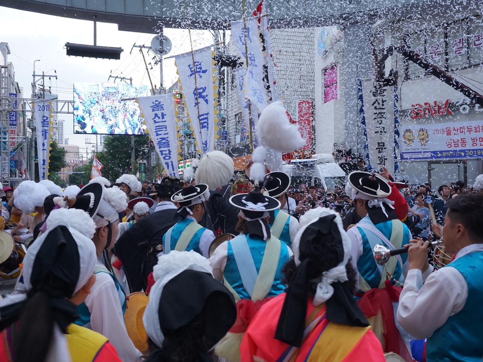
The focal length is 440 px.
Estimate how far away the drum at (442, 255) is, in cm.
324.4
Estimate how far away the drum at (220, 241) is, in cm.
360.0
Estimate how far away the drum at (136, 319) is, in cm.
255.1
